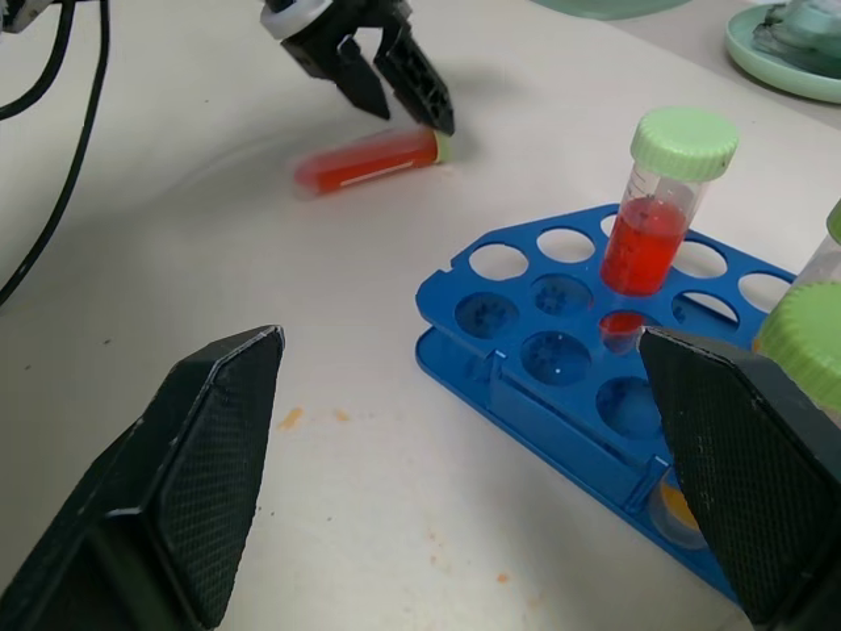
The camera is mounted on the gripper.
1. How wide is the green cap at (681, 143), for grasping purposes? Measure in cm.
Approximately 3.3 centimetres.
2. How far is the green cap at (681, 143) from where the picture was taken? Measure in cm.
The camera is 18.0 centimetres from the green cap at (681, 143).
